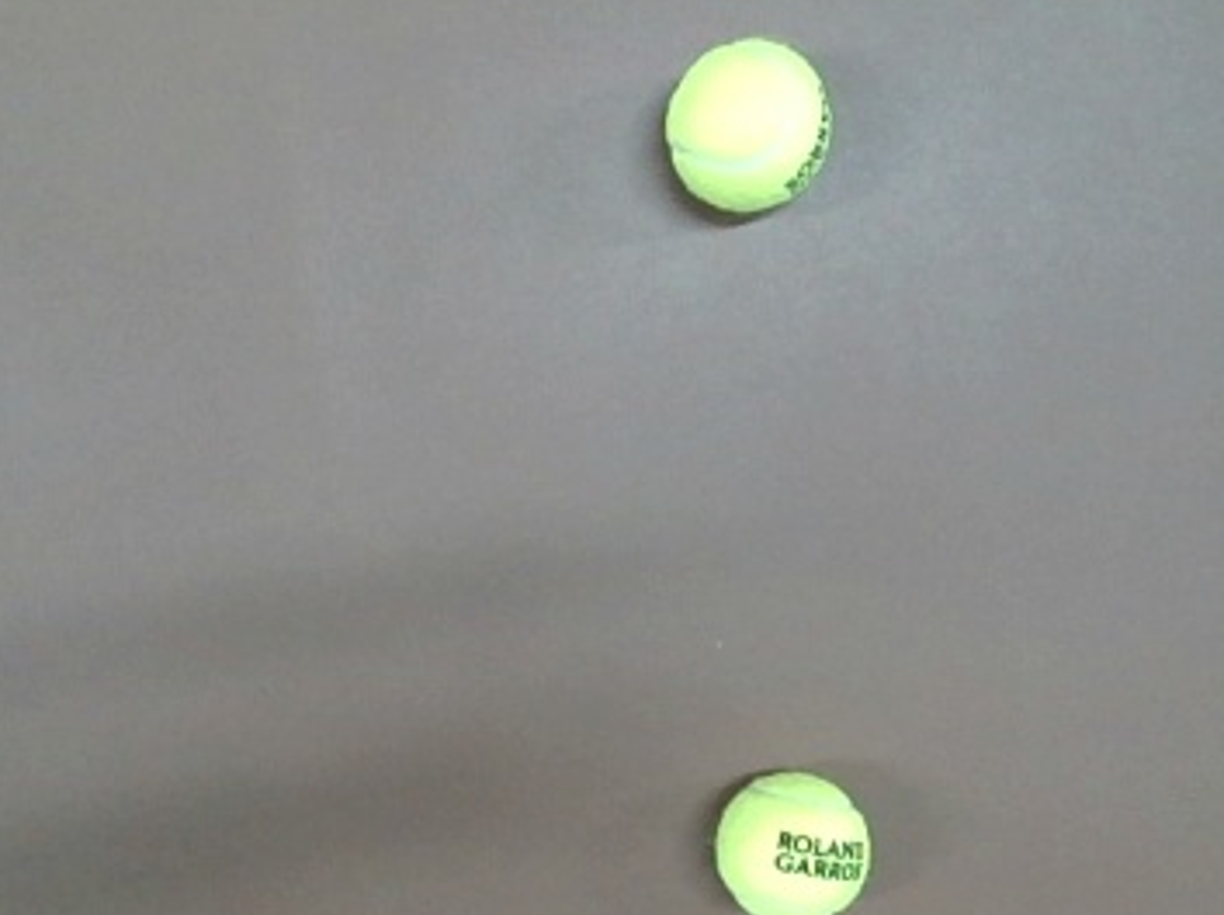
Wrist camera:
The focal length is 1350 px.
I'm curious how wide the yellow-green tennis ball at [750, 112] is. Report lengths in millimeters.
About 63 millimetres
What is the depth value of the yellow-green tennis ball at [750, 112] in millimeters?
About 528 millimetres
